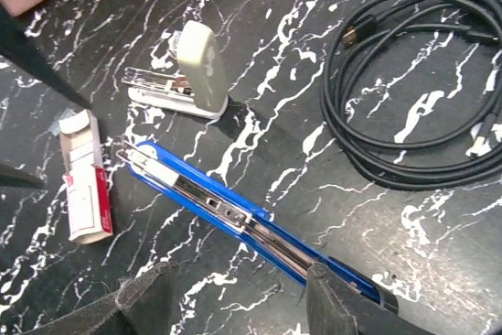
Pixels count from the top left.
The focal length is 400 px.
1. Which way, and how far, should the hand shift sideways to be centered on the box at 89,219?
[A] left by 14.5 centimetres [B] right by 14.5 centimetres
[A] left by 14.5 centimetres
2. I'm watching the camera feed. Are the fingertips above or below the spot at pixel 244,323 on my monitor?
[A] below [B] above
[B] above
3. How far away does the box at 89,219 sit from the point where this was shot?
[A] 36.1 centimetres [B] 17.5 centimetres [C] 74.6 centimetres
[A] 36.1 centimetres
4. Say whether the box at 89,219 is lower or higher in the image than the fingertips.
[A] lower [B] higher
[B] higher
